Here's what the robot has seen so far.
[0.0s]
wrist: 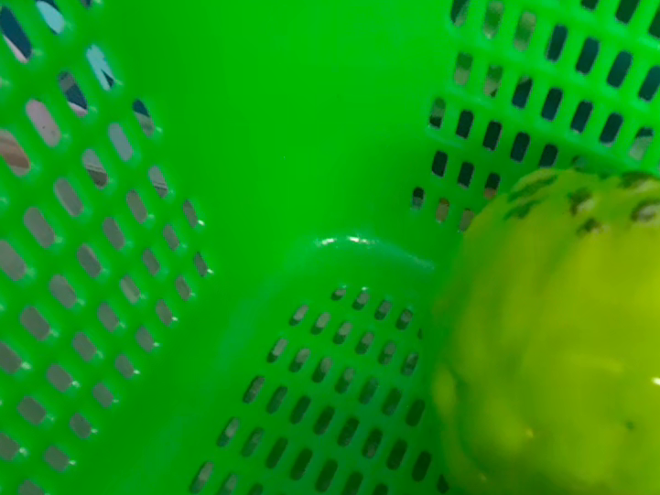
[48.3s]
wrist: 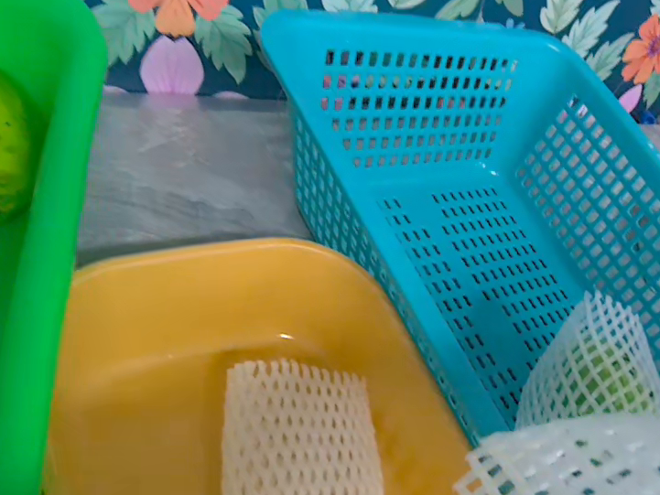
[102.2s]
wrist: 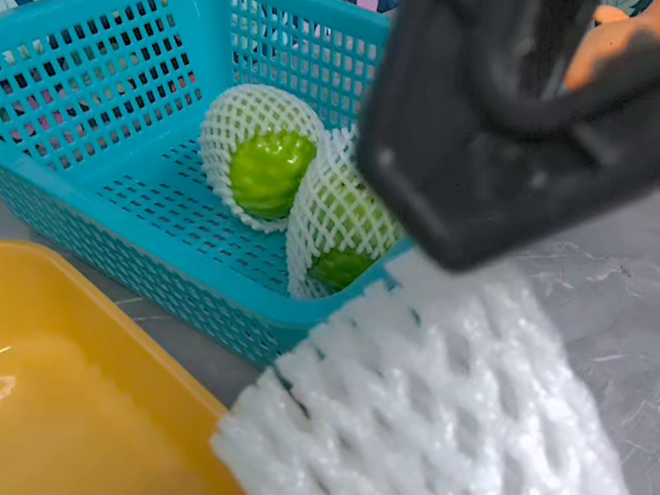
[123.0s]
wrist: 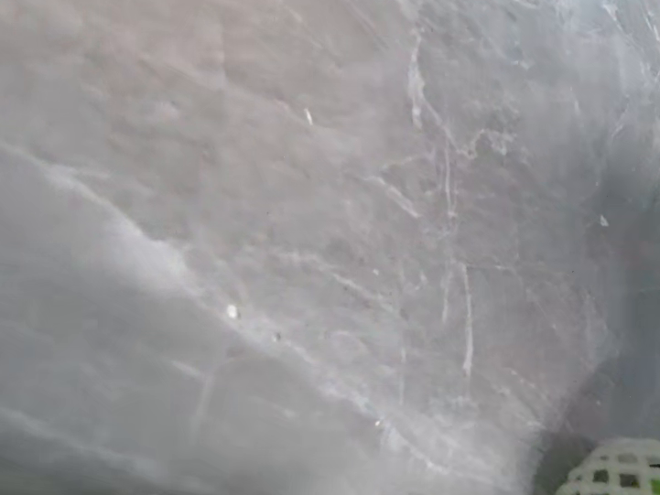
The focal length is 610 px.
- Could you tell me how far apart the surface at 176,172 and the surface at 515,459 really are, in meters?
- approximately 0.110 meters
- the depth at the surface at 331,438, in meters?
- approximately 0.125 meters
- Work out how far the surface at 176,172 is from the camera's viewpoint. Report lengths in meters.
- approximately 0.116 meters
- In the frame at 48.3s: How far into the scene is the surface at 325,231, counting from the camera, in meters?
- approximately 0.388 meters
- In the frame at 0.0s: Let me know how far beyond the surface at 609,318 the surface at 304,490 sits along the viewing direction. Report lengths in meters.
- approximately 0.062 meters
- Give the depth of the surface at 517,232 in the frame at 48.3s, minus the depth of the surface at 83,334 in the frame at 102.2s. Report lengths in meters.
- 0.130 meters
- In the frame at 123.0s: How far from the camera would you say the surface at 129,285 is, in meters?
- approximately 0.107 meters
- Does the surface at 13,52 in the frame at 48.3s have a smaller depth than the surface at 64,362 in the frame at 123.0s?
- no
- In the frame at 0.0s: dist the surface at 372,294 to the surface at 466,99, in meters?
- approximately 0.054 meters
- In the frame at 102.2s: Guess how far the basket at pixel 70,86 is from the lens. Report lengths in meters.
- approximately 0.513 meters
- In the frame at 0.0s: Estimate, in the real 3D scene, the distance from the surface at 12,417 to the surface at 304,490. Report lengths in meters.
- approximately 0.058 meters
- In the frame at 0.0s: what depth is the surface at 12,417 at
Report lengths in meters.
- approximately 0.125 meters
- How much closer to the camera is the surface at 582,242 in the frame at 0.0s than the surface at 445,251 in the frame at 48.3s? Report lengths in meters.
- 0.371 meters
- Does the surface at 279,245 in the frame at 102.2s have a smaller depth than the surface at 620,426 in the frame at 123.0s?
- no
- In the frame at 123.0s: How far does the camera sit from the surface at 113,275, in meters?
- approximately 0.106 meters
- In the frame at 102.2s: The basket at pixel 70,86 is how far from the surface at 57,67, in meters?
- approximately 0.014 meters
